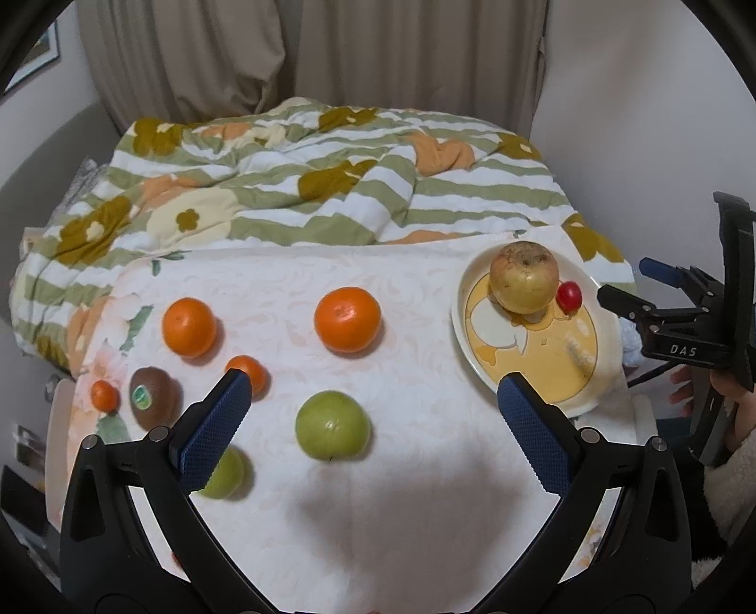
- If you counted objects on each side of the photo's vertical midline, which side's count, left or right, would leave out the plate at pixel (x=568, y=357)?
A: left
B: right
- A
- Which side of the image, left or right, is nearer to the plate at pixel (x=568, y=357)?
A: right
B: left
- A
